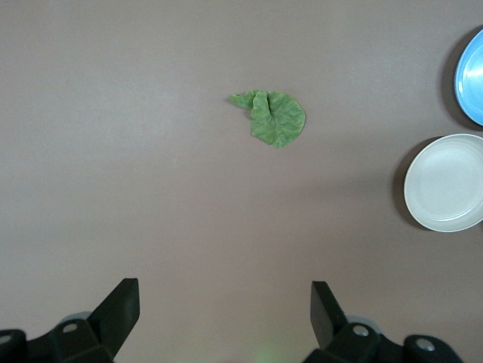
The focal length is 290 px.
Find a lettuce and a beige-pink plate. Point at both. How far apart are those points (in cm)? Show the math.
Lettuce: at (272, 118), depth ≈ 56.5 cm
Beige-pink plate: at (445, 182), depth ≈ 58.6 cm
Gap across the image ≈ 37.4 cm
Depth gap = 58.6 − 56.5 = 2.1 cm
Distance = √(gap across the image² + depth gap²) = √(37.4² + 2.1²) = 37.5 cm
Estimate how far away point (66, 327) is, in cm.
10.8
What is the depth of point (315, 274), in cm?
64.1
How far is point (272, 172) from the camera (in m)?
0.595
